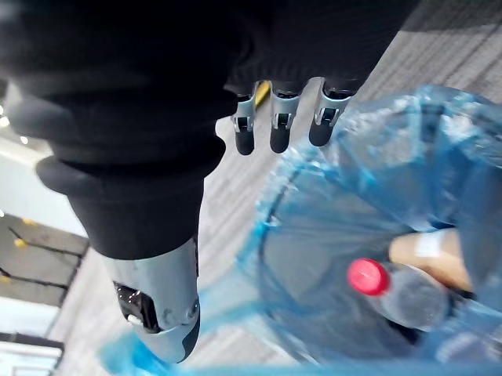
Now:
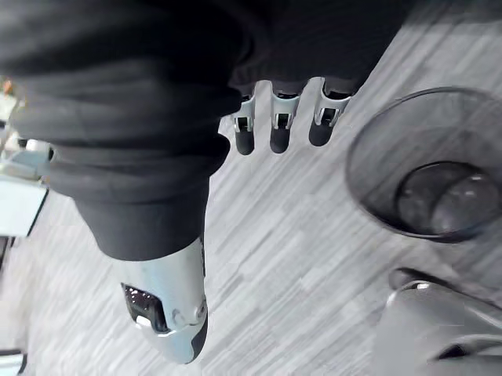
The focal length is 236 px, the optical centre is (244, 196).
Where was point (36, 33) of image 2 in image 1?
on the gripper
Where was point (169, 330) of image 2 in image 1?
on the gripper
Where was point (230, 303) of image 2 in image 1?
hidden
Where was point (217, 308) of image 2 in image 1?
hidden
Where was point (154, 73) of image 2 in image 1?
on the gripper
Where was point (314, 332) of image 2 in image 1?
out of view
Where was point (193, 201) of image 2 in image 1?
on the gripper
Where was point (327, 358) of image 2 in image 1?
out of view
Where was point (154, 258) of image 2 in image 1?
on the gripper
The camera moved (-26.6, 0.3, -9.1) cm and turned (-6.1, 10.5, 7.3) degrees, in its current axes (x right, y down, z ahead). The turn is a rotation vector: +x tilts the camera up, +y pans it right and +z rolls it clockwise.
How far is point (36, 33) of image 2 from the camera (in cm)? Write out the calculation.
Match in image 1: it moves with the camera, so can't triangulate
Depth: about 3.3 cm
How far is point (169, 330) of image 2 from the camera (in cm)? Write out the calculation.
Match in image 1: it moves with the camera, so can't triangulate
Depth: about 7.1 cm
